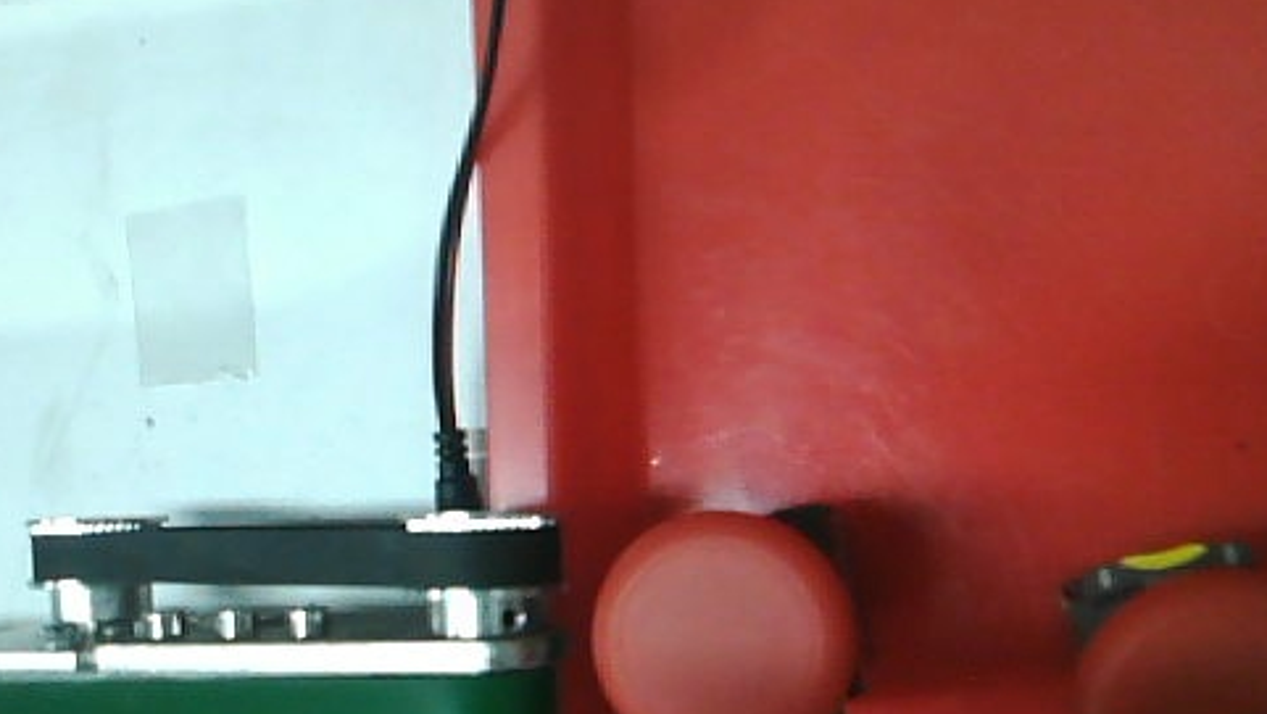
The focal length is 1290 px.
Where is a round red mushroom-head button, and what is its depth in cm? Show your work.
Location: (725, 625)
Endpoints: (593, 640), (857, 640)
Apparent size = 857 - 593 = 264 px
Real size ~ 3.8 cm
Distance = focal length * real size / apparent size = 1290 * 3.8 / 264 = 18.6 cm
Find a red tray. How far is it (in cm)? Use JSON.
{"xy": [1002, 251], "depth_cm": 24.3}
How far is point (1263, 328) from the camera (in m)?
0.231
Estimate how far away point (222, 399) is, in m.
0.294
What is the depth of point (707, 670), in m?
0.184
